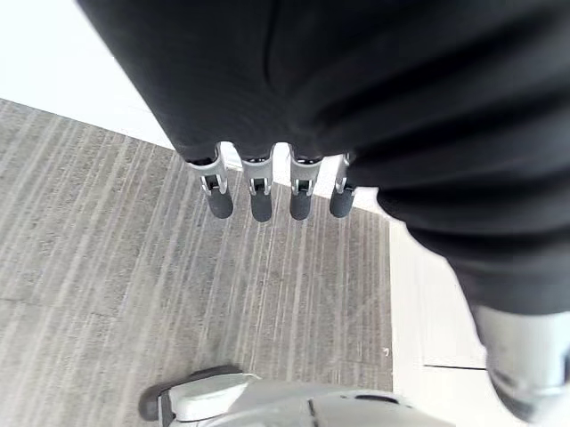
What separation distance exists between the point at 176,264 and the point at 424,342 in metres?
0.540

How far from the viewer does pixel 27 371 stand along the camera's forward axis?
409 mm

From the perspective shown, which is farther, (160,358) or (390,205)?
(160,358)

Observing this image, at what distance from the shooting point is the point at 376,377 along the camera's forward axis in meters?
0.603

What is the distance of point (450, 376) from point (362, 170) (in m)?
0.602

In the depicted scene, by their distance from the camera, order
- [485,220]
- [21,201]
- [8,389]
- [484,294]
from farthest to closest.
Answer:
[21,201] → [8,389] → [484,294] → [485,220]

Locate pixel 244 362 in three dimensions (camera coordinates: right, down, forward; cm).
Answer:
(-9.1, 27.4, 52.4)

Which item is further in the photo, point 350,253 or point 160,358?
point 350,253

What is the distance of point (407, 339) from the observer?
0.610 meters

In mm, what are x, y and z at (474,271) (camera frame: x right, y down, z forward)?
(50, 14, 74)

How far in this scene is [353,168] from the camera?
0.082 m

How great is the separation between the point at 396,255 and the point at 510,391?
24.72 inches

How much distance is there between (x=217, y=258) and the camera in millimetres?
578

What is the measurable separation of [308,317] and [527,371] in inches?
20.81

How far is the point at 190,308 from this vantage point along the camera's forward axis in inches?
20.65

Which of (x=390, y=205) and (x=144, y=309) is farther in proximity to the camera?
(x=144, y=309)

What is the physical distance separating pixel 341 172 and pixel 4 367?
0.589 m

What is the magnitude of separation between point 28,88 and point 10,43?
0.283ft

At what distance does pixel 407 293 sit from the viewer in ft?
2.116

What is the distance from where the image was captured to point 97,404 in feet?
1.400

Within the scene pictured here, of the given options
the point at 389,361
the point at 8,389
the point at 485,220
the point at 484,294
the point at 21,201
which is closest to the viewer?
the point at 485,220

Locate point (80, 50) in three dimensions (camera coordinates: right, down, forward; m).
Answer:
(-0.366, -0.296, 0.467)

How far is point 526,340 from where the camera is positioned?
0.304 ft
